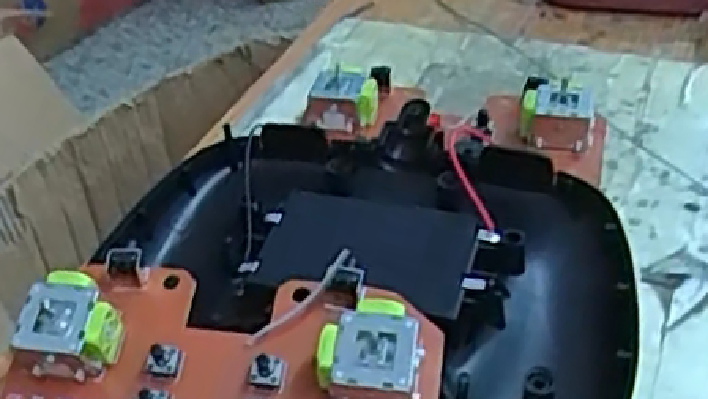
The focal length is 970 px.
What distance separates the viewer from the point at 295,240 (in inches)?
9.76

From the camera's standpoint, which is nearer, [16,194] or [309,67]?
[309,67]

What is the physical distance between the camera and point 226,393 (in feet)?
0.655

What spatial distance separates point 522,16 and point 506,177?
137 mm

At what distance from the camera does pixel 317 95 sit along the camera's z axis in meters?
0.301

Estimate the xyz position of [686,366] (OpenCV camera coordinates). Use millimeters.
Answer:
(73, 37, 220)

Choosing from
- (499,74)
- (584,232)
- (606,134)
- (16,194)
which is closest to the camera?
(584,232)

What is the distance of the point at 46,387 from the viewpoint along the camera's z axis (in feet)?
0.669

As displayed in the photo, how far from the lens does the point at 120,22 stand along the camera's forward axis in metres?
2.094

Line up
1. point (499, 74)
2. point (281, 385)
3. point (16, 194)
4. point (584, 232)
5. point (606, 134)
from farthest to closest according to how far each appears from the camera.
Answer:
point (16, 194) → point (499, 74) → point (606, 134) → point (584, 232) → point (281, 385)

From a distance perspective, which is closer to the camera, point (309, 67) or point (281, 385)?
point (281, 385)

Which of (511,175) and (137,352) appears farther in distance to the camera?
(511,175)

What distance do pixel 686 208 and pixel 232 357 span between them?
134 mm

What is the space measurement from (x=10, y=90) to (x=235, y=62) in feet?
1.925

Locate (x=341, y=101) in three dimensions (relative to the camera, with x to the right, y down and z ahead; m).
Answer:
(-0.004, -0.030, 0.297)

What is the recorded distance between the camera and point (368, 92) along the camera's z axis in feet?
0.979

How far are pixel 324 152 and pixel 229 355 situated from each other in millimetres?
76

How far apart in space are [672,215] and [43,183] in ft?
2.029

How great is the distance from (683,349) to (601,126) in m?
0.087

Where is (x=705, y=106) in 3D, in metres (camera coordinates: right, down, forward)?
(0.107, -0.029, 0.307)

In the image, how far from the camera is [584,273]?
22.9 centimetres

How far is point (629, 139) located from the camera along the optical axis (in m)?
0.293

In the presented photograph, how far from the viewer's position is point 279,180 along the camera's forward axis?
0.266 metres
